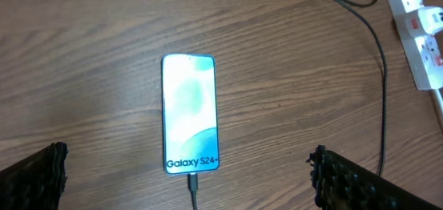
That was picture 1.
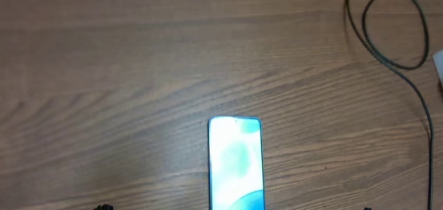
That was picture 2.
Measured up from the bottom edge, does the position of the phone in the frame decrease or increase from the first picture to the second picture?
decrease
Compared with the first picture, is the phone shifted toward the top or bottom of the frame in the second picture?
bottom
